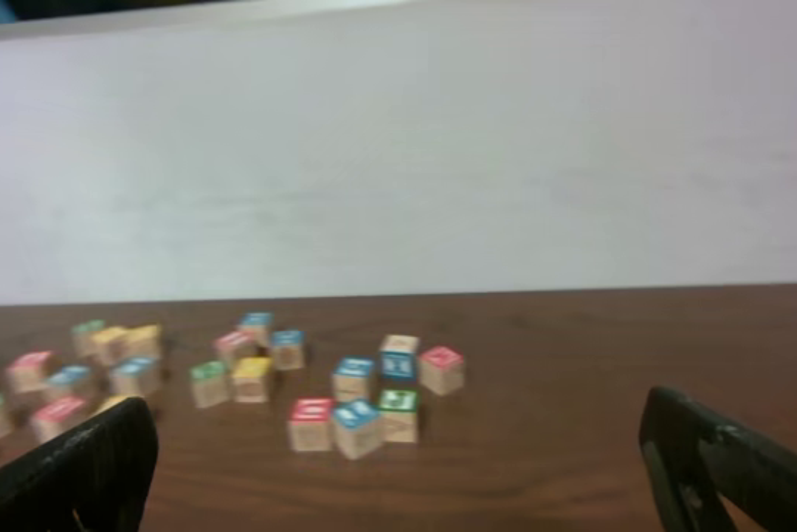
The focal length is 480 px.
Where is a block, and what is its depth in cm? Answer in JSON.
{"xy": [357, 423], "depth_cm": 36.7}
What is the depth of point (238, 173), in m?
0.609
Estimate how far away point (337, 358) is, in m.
0.512
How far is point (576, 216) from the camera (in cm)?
59.4
